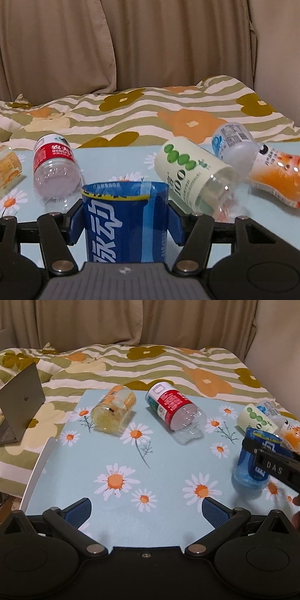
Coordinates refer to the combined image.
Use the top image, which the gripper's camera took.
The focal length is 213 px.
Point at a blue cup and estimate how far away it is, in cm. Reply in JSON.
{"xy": [125, 224], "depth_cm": 10.6}
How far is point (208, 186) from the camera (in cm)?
18.4
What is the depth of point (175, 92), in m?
1.151
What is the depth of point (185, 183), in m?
0.205
